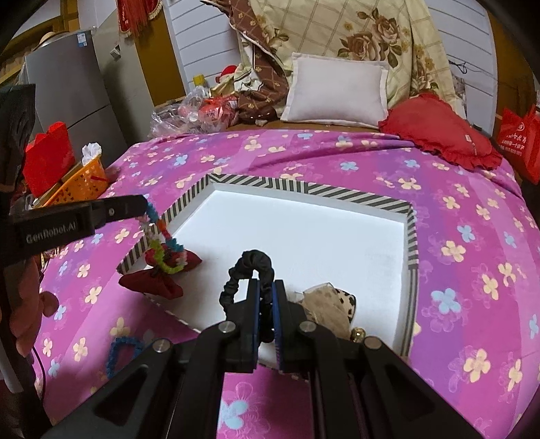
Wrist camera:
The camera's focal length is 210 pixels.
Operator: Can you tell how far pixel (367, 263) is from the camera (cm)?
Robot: approx. 21.5 centimetres
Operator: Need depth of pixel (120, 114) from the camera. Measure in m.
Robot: approx. 1.322 metres
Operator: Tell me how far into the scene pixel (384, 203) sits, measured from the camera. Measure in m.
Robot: approx. 0.245 metres
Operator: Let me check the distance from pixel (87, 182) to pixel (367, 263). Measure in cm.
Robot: approx. 73.5 centimetres
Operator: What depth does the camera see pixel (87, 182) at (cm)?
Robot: approx. 46.0 centimetres
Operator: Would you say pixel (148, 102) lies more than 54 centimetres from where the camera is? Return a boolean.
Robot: true
